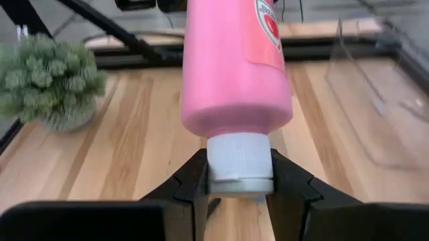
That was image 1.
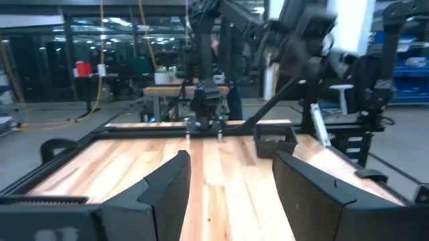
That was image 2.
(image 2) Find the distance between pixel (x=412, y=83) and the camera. It's about 390.6 cm away.
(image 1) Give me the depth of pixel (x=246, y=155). Maybe 8.6 cm.
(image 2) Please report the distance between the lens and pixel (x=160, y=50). Maybe 392.0 cm.
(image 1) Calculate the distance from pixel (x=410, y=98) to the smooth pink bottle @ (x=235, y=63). About 43.8 cm, straight-line.
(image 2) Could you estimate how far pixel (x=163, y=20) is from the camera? About 397.7 cm from the camera.
